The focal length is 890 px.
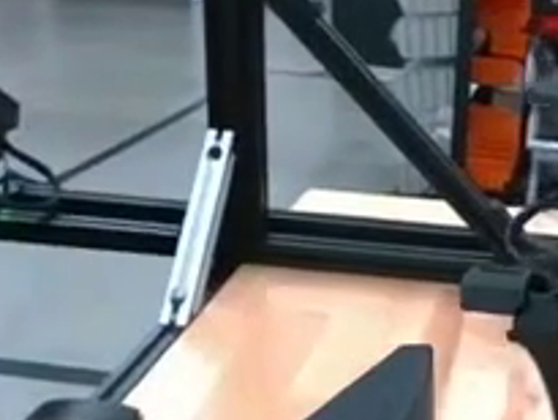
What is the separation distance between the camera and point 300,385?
53.9 centimetres

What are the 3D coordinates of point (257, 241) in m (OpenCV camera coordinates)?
(-0.014, 0.025, 0.707)

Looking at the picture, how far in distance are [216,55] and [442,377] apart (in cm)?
28.3

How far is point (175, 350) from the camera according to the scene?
0.586m

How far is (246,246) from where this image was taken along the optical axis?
2.312 feet

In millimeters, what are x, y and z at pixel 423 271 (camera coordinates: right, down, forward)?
(112, 47, 670)

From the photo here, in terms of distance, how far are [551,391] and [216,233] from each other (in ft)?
1.073

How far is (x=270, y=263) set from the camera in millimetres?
709

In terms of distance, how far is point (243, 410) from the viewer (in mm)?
517

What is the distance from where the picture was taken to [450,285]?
26.07 inches

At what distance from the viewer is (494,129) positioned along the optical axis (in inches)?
102.91

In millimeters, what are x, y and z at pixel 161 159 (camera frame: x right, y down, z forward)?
(-415, -187, 3474)

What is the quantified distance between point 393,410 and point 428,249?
2.012 ft

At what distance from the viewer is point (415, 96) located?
275.6 cm

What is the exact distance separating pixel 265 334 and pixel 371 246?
0.430 ft

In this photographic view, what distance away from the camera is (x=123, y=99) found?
162.08 inches
